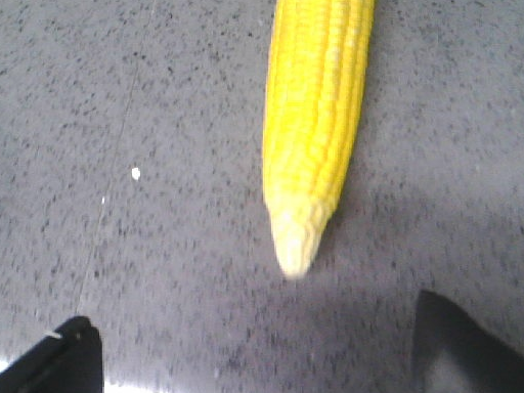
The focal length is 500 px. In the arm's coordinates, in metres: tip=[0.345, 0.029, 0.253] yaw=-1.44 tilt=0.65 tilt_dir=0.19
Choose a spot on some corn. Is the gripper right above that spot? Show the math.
Corn: pixel (323, 13)
Spot straight below the gripper: (276, 356)
Offset right in the image ≈ 0.029 m
Offset up in the image ≈ 0.156 m
Image right, in the arm's axes = (cos(yaw), sin(yaw)) = (cos(-1.44), sin(-1.44)) = (0.130, -0.991)
Image up, in the arm's axes = (-sin(yaw), cos(yaw)) = (0.991, 0.130)
Move = offset right × image right + offset up × image up = 0.029 × (0.130, -0.991) + 0.156 × (0.991, 0.130) = (0.158, -0.008) m
Target = tip + move = (0.345, 0.029) + (0.158, -0.008) = (0.503, 0.021) m
Distance to move = √(0.158² + (-0.008)²) = 0.158 m
Lined up (within 0.02 m)? 0.158 ≥ 0.02, so no
